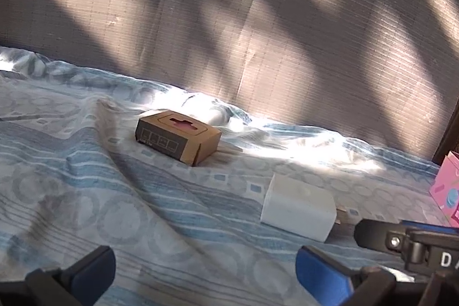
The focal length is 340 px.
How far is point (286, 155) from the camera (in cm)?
38.8
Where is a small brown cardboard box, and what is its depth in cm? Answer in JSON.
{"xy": [185, 138], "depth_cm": 29.6}
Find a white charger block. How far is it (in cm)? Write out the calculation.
Location: (297, 207)
Endpoints: (265, 196), (335, 220)
Size in pixels = √((335 - 265)² + (220 - 196)²) = 74 px
True size ≈ 5.6 cm
Depth = focal length × true size / size in pixels = 340 × 5.6 / 74 = 25.7 cm
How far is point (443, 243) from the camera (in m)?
0.146
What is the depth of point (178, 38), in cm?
42.3
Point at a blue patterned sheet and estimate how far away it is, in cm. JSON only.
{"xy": [21, 169], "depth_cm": 21.4}
